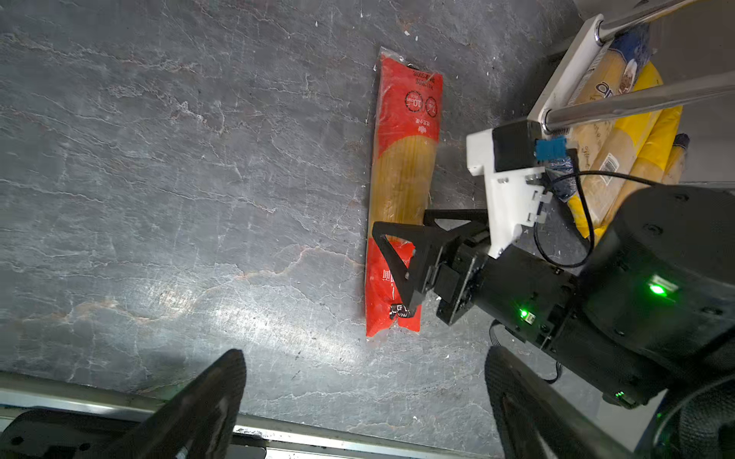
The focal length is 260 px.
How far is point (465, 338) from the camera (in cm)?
39.7
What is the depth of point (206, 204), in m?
0.234
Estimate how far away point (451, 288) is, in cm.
19.7
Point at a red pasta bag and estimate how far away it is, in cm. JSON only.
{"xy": [409, 96], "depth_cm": 27.9}
